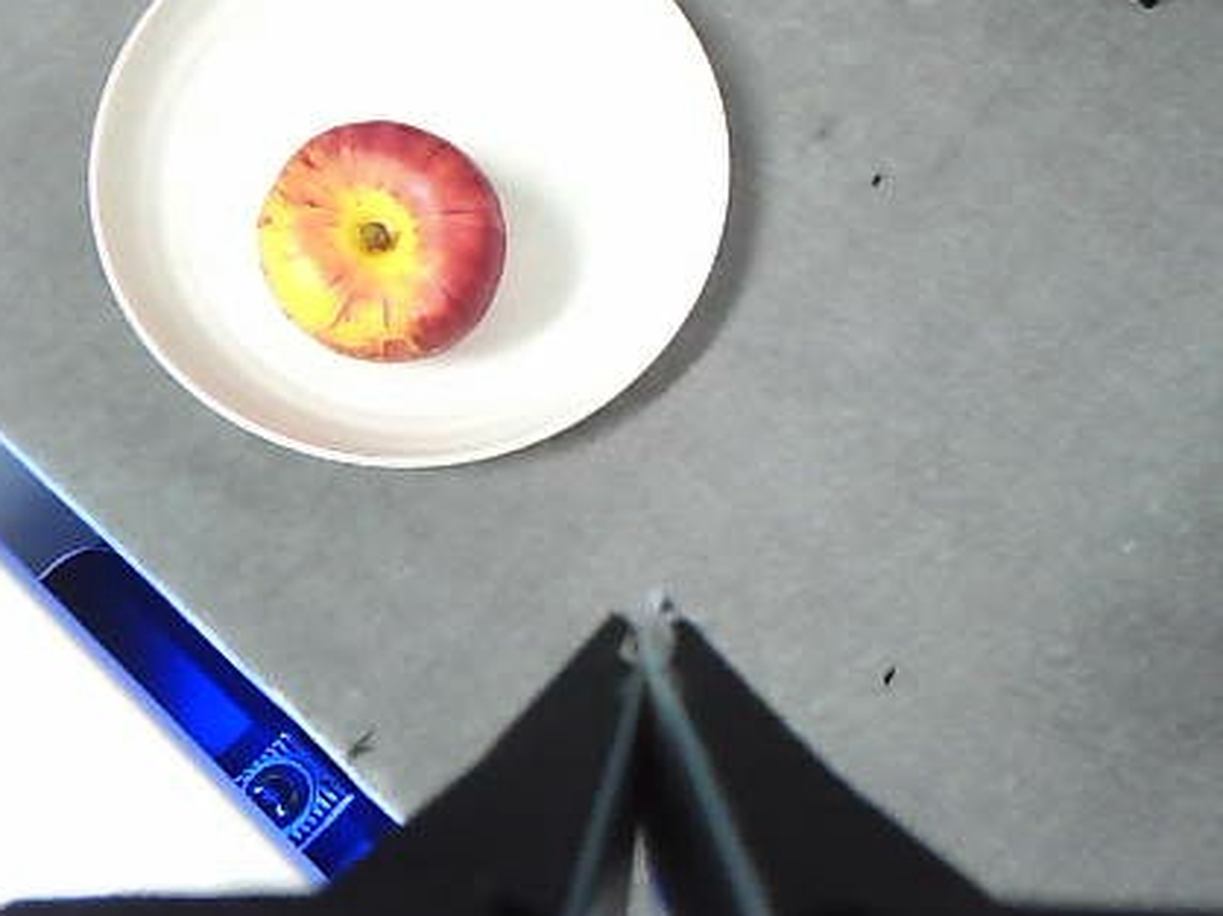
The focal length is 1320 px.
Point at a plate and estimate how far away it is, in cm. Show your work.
Pixel: (583, 42)
Edges: (89, 172), (729, 172)
Size in the image = 729 - 89 = 640 px
Physical size: about 20.1 cm
Depth = focal length * physical size / size in the image = 1320 * 20.1 / 640 = 41.5 cm
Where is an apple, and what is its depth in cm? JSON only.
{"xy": [381, 235], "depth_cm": 37.4}
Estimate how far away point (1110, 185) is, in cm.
44.7
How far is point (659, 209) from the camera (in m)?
0.43
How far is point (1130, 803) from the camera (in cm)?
39.9
